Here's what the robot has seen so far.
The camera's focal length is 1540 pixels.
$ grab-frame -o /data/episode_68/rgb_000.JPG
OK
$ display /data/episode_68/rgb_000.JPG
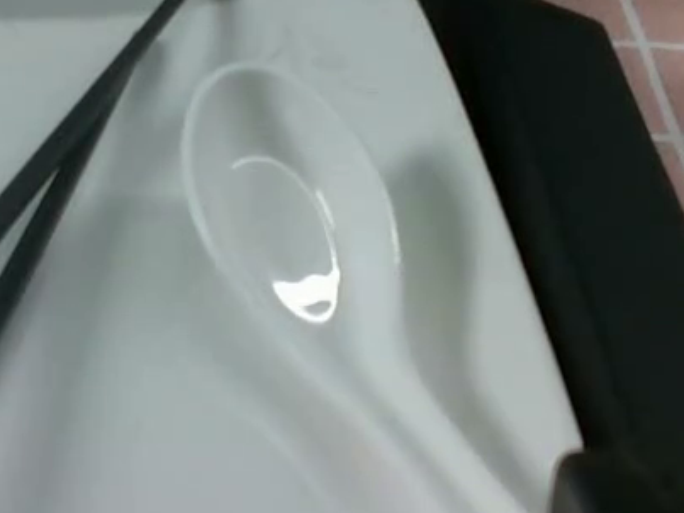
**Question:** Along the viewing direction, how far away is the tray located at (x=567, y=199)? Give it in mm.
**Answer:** approx. 318 mm

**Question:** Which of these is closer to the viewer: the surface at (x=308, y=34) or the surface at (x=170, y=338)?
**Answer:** the surface at (x=170, y=338)

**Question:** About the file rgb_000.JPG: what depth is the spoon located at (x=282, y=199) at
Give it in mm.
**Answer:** approx. 344 mm

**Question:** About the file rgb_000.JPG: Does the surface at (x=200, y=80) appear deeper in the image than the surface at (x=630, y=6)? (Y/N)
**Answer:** N

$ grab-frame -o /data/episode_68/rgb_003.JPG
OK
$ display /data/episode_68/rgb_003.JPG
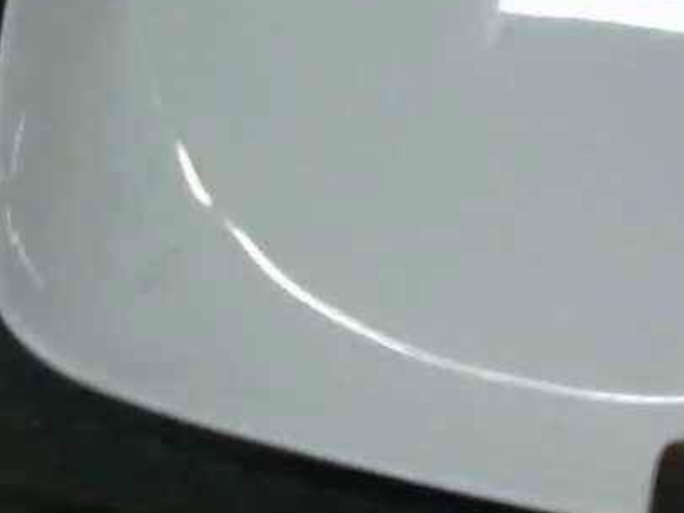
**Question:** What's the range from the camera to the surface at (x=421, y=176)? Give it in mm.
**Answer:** approx. 333 mm

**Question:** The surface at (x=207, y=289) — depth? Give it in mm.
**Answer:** approx. 336 mm

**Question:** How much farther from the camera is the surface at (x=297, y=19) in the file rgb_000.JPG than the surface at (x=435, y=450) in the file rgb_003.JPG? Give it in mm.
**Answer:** 55 mm

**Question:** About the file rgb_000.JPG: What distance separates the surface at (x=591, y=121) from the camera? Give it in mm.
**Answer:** approx. 339 mm

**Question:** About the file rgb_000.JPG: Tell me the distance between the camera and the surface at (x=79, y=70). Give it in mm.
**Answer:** approx. 370 mm

